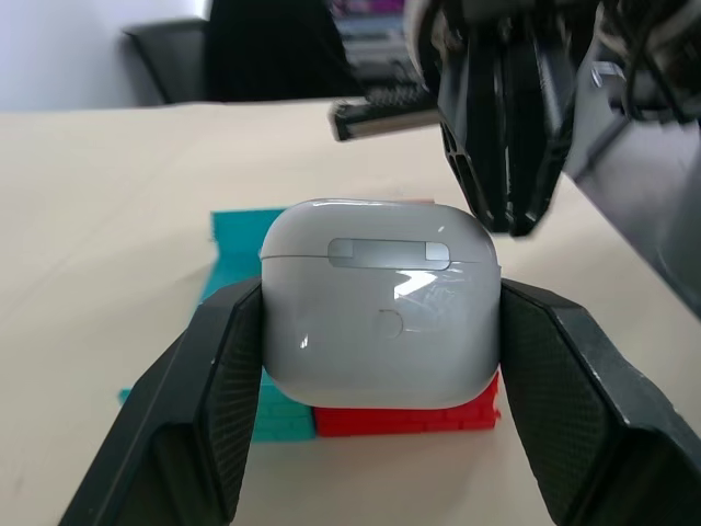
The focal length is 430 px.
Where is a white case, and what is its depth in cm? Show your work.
Position in the image: (380, 290)
Edge pixels: (264, 302), (497, 306)
Span in the image = √((497 - 264)² + (306 - 302)²) = 233 px
Physical span ≈ 4.9 cm
Distance = focal length · physical span / span in the image = 430 · 4.9 / 233 = 9.0 cm
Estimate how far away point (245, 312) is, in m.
0.081
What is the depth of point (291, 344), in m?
0.089
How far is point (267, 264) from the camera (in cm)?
9.1
